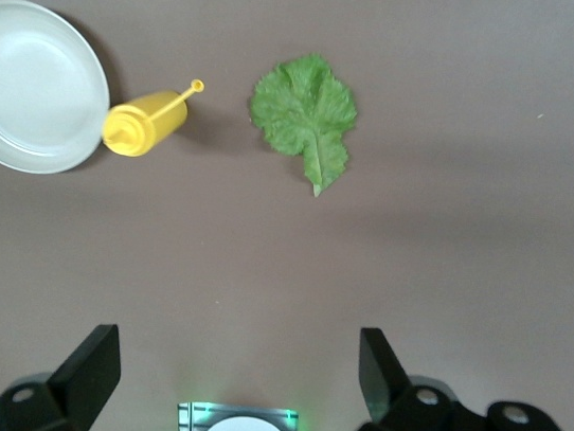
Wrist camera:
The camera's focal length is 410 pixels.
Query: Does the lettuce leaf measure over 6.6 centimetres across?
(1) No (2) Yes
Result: 2
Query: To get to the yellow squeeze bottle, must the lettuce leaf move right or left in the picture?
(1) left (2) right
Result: 1
